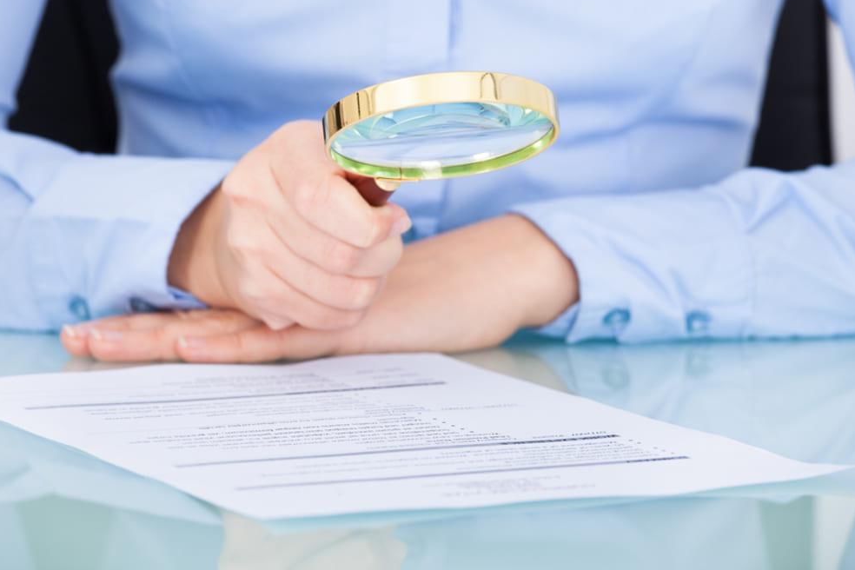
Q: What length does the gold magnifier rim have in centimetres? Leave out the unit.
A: 8.2
